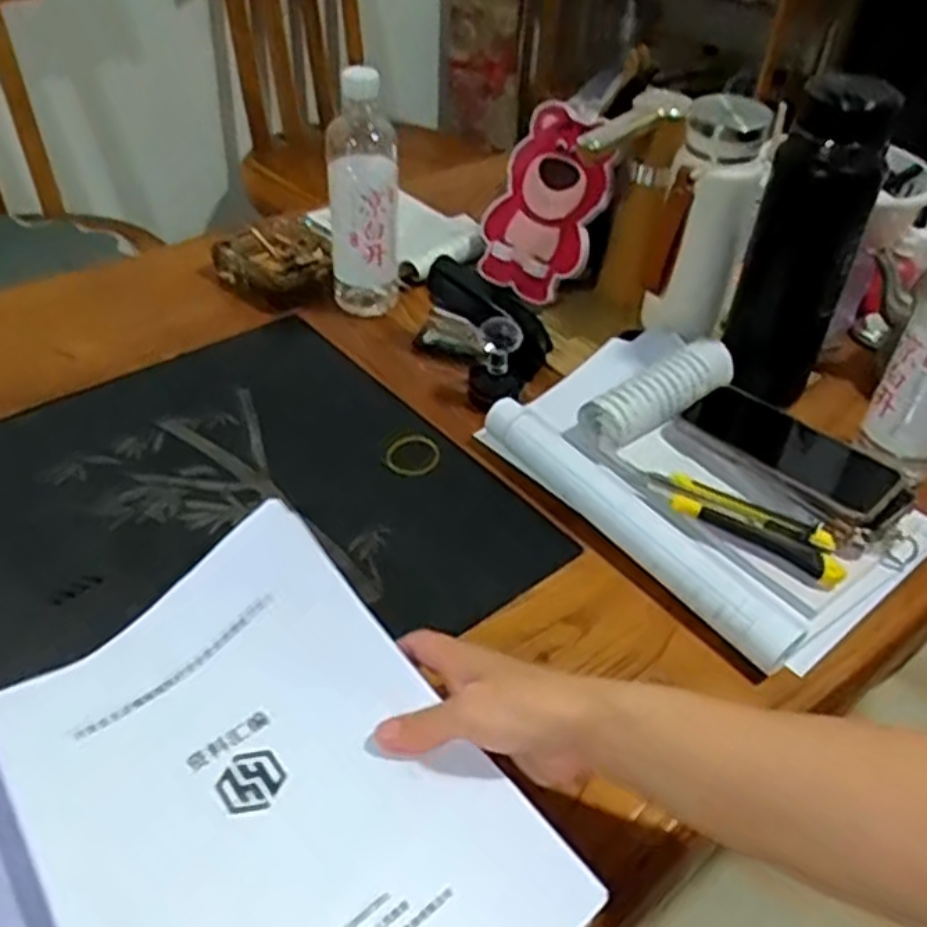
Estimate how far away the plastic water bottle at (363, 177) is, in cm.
82.1
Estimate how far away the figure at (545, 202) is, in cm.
87.4
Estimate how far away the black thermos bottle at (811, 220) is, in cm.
72.6
